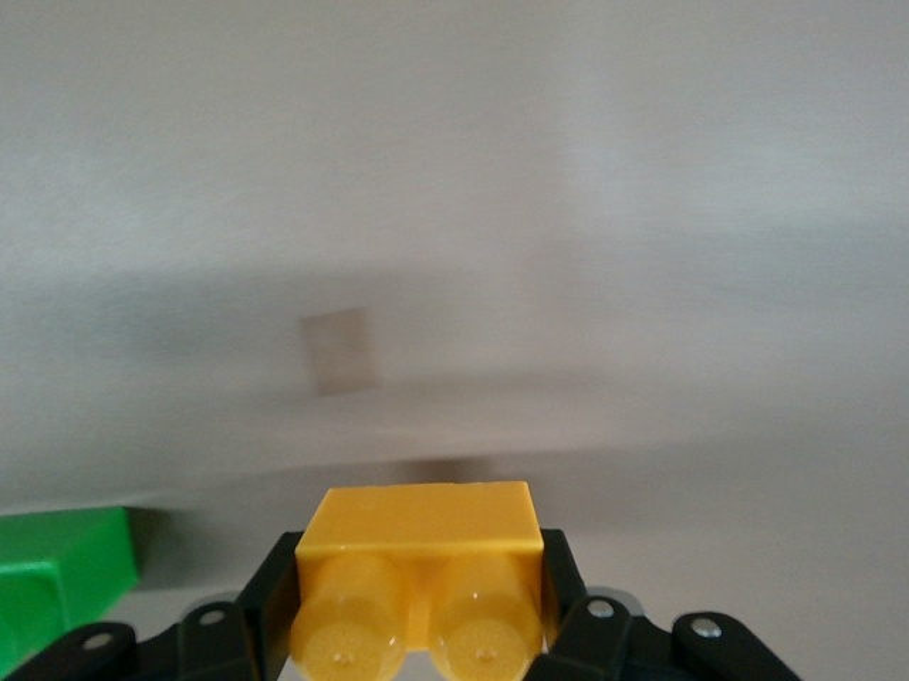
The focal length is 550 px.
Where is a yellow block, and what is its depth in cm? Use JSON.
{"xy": [408, 566], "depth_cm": 13.6}
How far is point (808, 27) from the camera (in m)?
0.181
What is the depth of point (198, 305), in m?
0.190
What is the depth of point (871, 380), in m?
0.203
